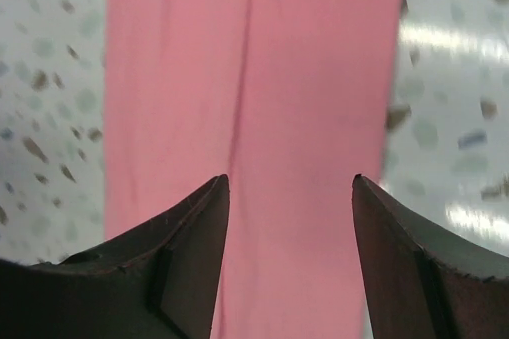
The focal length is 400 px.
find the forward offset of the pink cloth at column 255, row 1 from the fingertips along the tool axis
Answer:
Around 0.15m
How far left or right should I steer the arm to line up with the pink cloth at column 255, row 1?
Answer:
Left: 0.02m
